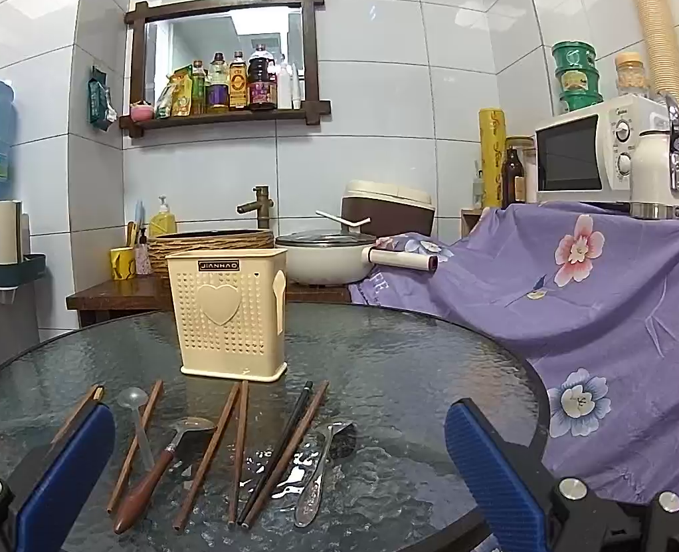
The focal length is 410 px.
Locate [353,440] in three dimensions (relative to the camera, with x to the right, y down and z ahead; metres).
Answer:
(0.016, 0.151, 0.356)

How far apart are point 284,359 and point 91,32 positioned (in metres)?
1.266

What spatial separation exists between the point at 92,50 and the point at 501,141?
4.708 ft

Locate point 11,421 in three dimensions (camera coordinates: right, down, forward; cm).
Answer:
(-35.0, 16.2, 31.7)

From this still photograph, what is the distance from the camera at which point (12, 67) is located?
886 millimetres

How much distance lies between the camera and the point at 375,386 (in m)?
0.478

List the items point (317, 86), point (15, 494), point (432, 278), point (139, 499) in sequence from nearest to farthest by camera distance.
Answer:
1. point (15, 494)
2. point (139, 499)
3. point (432, 278)
4. point (317, 86)

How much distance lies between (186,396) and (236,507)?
209 millimetres

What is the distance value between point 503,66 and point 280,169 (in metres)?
0.990

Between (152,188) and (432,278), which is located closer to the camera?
(432,278)

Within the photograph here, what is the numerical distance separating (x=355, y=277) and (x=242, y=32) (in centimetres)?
105.2

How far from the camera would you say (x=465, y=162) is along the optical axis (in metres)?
1.503

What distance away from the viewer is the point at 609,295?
638mm

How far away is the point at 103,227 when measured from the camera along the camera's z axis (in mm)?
1226

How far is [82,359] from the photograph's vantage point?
0.525 meters

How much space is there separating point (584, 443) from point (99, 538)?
2.224 ft

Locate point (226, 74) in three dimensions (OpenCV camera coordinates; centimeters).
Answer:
(-38.0, -72.3, 129.5)

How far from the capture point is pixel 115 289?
3.579ft

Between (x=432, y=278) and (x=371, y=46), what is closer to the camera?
(x=432, y=278)

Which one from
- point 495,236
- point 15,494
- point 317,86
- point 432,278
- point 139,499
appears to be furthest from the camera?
point 317,86

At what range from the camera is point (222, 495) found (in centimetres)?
26.7

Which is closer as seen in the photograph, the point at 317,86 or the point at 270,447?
the point at 270,447

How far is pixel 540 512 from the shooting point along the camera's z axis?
6.7cm
